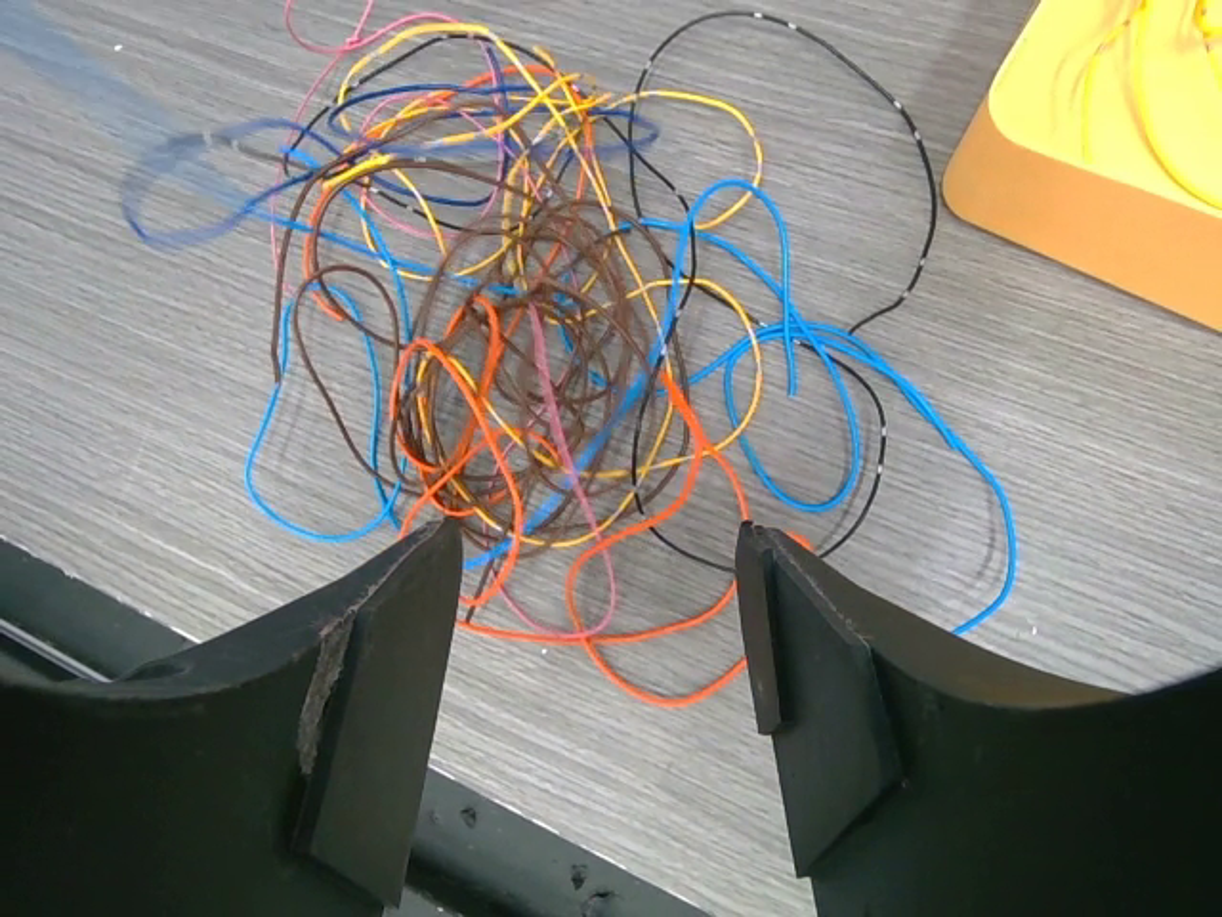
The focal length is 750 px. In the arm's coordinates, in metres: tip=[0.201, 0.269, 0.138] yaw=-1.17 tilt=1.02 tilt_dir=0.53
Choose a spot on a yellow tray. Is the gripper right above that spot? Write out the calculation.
Yellow tray: at (1100, 209)
Going straight down, the gripper lands at: (671, 554)
Error right in the image ≈ 0.132 m
Error up in the image ≈ 0.101 m
Image right, in the arm's axes = (cos(yaw), sin(yaw)) = (cos(-1.17), sin(-1.17)) = (0.390, -0.921)
Image up, in the arm's axes = (-sin(yaw), cos(yaw)) = (0.921, 0.390)
Move = error right * image right + error up * image up = 0.132 * (0.390, -0.921) + 0.101 * (0.921, 0.390) = (0.145, -0.082) m
New position = tip + move = (0.201, 0.269) + (0.145, -0.082) = (0.346, 0.187) m
Length of the move = sqrt(0.145^2 + (-0.082)^2) = 0.167 m
Lined up (within 0.02 m)? 0.167 >= 0.02, so no
